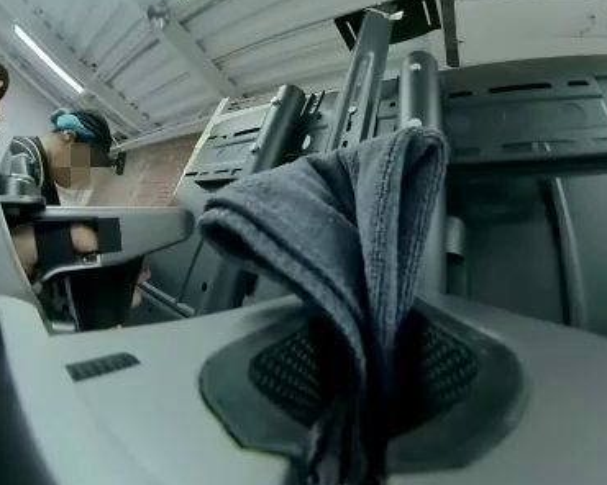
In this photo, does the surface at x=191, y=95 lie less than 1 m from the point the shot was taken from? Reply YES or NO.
NO.
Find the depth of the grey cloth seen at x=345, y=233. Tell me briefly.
Roughly 0.094 m.
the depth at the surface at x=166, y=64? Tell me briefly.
Close to 2.225 m.
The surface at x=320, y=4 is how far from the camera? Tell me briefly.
About 1.204 m.
